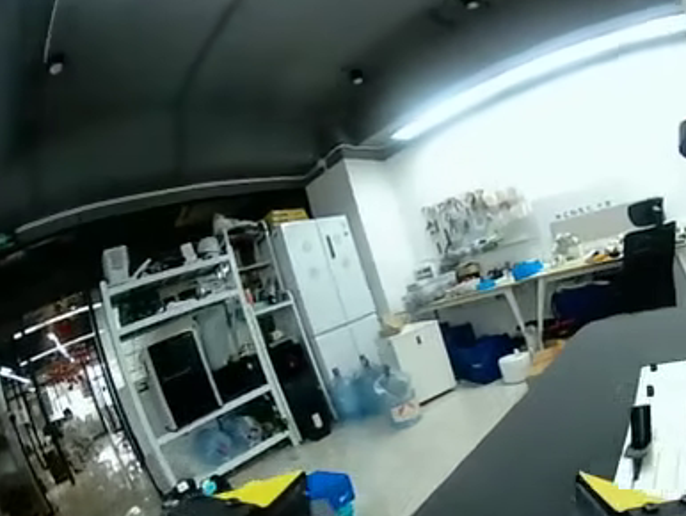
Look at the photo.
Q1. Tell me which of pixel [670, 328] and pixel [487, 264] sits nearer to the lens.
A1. Pixel [670, 328].

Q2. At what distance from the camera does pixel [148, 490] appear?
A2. 2.82 m.

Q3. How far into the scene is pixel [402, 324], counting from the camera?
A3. 3.08 m.

